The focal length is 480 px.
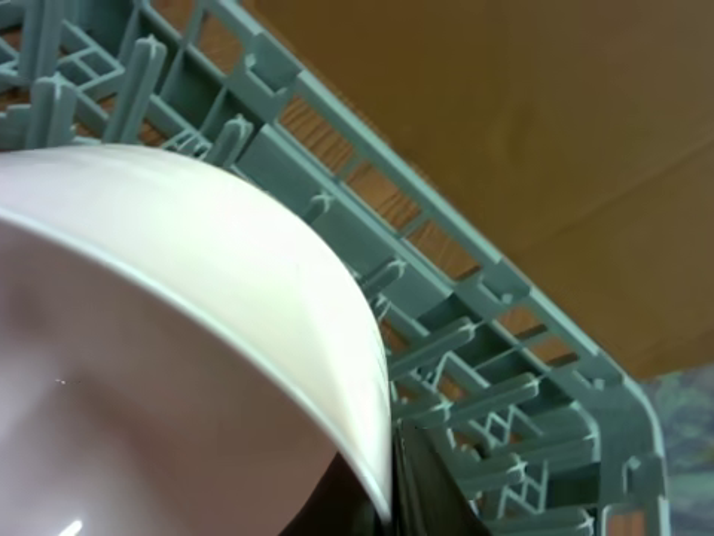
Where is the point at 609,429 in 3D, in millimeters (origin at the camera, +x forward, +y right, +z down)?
(329, 179, 114)

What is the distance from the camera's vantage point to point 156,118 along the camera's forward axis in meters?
0.309

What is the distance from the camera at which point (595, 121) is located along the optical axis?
0.388 metres

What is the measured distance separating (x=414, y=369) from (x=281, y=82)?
0.187 metres

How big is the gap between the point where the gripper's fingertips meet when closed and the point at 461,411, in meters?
0.228

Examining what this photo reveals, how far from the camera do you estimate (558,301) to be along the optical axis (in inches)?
20.09

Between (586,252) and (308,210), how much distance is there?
1.008ft

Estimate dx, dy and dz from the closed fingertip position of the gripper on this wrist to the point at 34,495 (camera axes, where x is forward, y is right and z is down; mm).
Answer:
(29, -85, 21)

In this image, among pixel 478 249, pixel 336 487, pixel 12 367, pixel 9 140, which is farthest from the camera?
pixel 478 249

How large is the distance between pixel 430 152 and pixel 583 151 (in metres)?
0.140

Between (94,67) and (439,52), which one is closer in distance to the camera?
(94,67)

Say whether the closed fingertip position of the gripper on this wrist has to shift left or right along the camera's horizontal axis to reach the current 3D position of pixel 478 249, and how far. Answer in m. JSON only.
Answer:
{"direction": "right", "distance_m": 0.069}

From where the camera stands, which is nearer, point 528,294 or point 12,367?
point 12,367

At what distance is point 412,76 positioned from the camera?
0.434 m

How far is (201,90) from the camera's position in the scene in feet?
0.980

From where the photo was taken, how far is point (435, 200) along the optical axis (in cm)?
28.4

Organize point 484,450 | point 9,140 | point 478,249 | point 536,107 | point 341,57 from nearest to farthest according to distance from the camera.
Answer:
point 9,140
point 478,249
point 484,450
point 536,107
point 341,57

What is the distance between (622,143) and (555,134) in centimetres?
5.5

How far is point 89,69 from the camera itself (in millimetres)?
301

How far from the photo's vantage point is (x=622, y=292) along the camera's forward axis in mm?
472

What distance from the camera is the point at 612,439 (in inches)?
12.77

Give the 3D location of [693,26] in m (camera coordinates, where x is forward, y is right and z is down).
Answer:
(0.323, 0.238, -0.171)

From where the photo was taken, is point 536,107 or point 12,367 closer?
point 12,367

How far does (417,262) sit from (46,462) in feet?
0.740

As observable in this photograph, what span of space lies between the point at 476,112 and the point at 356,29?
0.131 meters

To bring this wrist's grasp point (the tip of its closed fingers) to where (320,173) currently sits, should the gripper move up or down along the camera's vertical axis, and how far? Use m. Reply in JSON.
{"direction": "up", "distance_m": 0.093}

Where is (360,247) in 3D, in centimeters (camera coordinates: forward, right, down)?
(31.7, 0.3, -1.3)
